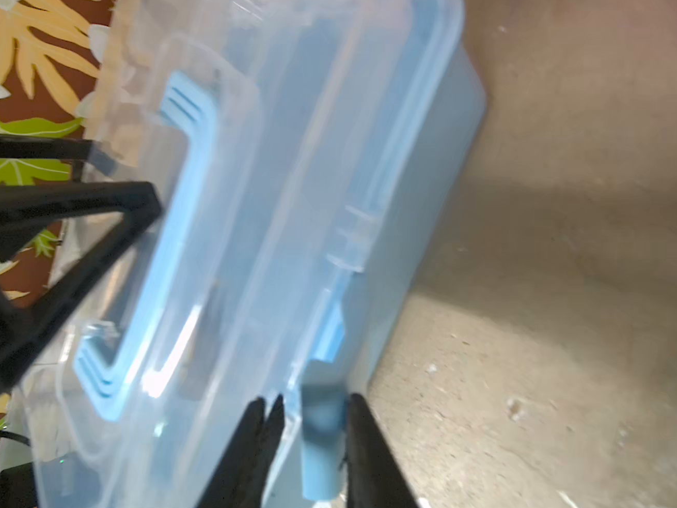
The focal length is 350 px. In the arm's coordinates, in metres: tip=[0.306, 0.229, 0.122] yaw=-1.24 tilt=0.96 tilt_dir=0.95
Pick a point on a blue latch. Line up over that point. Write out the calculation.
Blue latch: at (323, 444)
Spot straight below the gripper: (300, 419)
Offset right in the picture ≈ 0.006 m
Offset up in the picture ≈ -0.004 m
Picture right, in the arm's axes = (cos(yaw), sin(yaw)) = (cos(-1.24), sin(-1.24)) = (0.325, -0.946)
Picture up, in the arm's axes = (-sin(yaw), cos(yaw)) = (0.946, 0.325)
Move = offset right · picture right + offset up · picture up = 0.006 · (0.325, -0.946) + (-0.004) · (0.946, 0.325) = (-0.002, -0.007) m
Goal = tip + move = (0.306, 0.229) + (-0.002, -0.007) = (0.304, 0.222) m
Length of the move = √((-0.002)² + (-0.007)²) = 0.007 m
Lined up before moving (within 0.02 m)? 0.007 < 0.02, so yes
